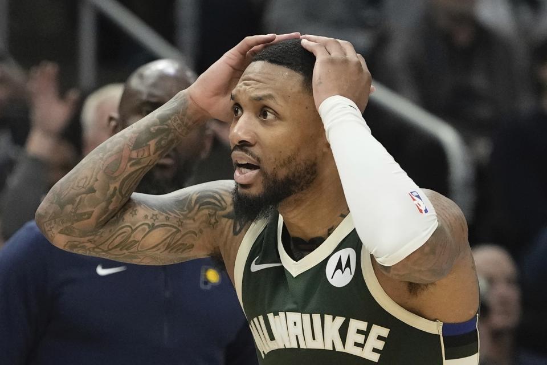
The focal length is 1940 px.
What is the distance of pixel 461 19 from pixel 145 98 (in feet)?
19.5

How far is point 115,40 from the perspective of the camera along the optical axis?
48.9ft

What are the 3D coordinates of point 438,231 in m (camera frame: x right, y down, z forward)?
(0.45, 0.14, 5.30)

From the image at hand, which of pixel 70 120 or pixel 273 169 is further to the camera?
pixel 70 120

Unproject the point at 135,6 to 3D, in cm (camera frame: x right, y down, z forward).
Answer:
(-110, -140, 1537)

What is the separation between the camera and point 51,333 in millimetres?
7469

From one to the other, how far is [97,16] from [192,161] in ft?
21.7

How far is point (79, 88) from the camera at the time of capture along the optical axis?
44.1ft

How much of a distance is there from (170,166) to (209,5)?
698 cm

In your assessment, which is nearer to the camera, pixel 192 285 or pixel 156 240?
pixel 156 240

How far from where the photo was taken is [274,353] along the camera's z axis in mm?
6121

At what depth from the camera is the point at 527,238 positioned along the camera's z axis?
12.8 meters

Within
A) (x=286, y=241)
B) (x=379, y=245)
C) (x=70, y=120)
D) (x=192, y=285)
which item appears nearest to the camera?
(x=379, y=245)

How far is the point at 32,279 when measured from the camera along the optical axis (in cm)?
742

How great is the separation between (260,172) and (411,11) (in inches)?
336

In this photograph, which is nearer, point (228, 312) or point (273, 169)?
point (273, 169)

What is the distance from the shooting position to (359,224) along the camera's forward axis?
529 centimetres

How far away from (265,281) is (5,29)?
794 cm

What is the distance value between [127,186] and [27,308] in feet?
3.65

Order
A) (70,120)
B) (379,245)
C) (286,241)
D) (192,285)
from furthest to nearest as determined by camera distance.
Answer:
(70,120), (192,285), (286,241), (379,245)

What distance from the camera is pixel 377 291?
570 cm

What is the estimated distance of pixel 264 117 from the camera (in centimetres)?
607

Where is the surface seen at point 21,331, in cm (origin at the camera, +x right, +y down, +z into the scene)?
(-96, 56, 736)
